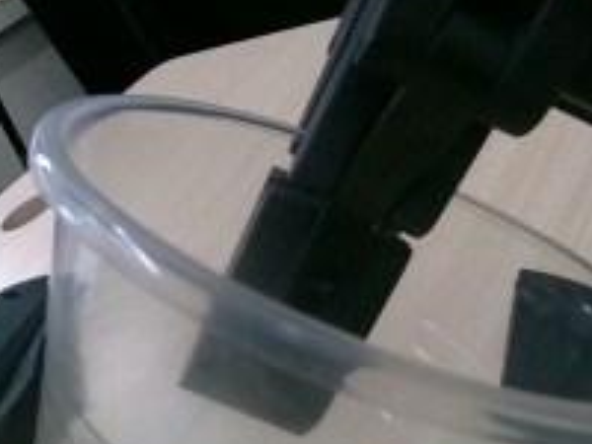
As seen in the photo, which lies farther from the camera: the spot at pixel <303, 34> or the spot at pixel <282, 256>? spot at pixel <303, 34>
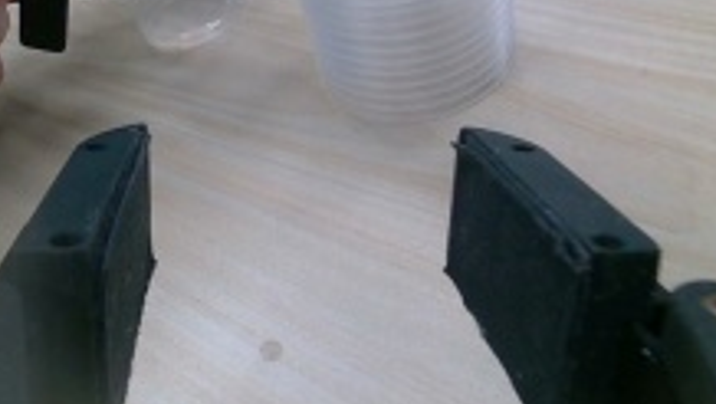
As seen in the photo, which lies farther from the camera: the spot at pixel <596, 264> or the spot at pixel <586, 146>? spot at pixel <586, 146>
